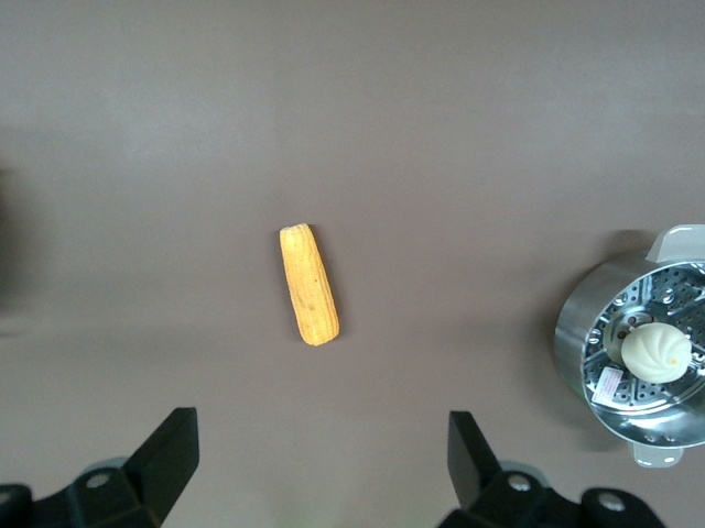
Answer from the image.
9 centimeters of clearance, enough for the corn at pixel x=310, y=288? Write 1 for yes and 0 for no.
1
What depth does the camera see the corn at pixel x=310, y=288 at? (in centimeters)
52
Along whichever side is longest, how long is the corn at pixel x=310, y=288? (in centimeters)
15
